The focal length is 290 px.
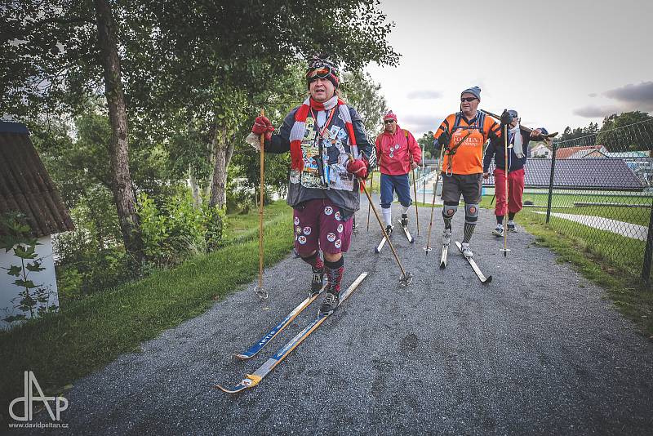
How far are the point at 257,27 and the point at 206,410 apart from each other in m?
6.65

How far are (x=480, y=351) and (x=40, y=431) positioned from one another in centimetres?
323

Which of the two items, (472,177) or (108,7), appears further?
(108,7)

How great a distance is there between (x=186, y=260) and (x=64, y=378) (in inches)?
135

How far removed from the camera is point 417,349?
2.63 m

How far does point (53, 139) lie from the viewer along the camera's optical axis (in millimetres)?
8758

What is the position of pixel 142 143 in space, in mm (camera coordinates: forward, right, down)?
(11172, -7074, -2870)

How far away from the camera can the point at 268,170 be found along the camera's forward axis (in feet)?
69.7

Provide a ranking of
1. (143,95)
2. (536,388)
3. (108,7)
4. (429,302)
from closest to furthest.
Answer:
(536,388) → (429,302) → (108,7) → (143,95)

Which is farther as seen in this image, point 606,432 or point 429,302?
point 429,302

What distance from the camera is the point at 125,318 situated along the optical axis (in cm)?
321

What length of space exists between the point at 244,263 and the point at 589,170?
34.3 ft

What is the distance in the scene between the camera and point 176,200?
25.1ft

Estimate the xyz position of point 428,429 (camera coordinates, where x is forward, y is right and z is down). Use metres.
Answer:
(1.82, 0.63, 1.32)

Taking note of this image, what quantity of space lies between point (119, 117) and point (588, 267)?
904 cm

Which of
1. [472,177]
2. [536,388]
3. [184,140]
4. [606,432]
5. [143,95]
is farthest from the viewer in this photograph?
[184,140]

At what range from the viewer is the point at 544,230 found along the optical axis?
275 inches

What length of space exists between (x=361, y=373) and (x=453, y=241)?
4.80 metres

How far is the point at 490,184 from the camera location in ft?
60.8

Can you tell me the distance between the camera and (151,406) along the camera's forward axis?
2008 millimetres

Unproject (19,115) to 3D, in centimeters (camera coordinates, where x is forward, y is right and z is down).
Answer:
(765, -806, -270)

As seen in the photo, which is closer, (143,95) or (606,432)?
(606,432)

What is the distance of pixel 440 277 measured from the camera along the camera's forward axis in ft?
14.3
